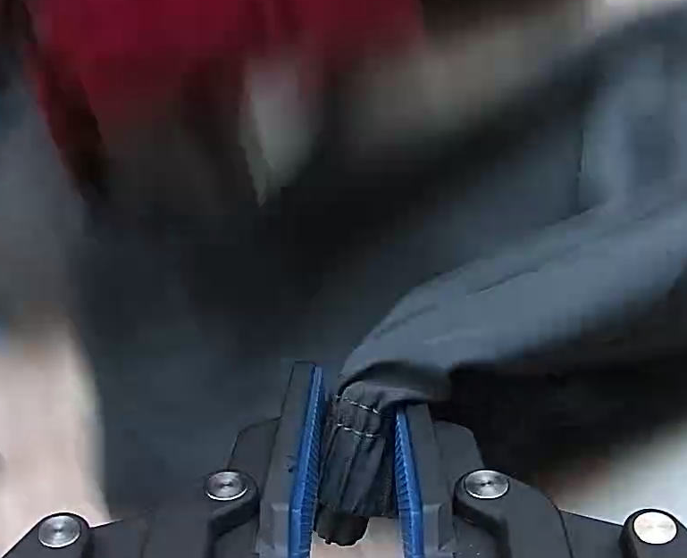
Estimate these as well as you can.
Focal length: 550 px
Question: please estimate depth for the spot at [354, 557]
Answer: It's 17.7 cm away.

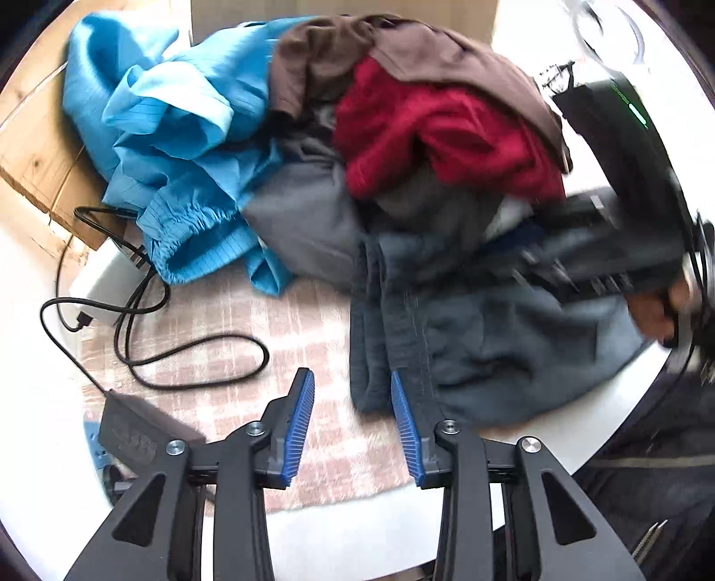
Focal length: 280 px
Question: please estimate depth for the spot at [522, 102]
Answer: It's 10.2 cm away.

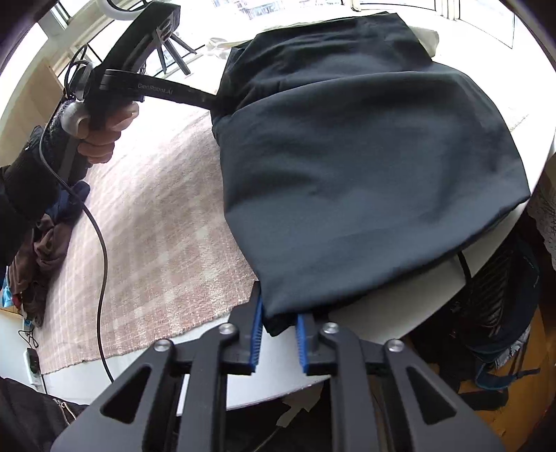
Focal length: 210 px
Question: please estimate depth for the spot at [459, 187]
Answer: It's 9.5 cm away.

